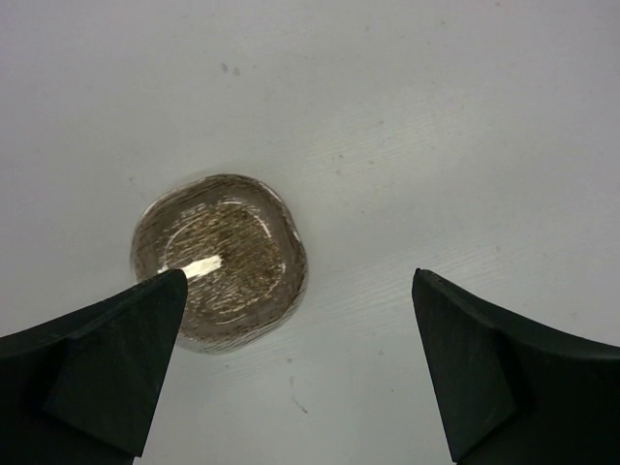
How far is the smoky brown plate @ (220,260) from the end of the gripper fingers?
From the fingertips, the distance to the smoky brown plate @ (220,260) comes to 22.0 cm.
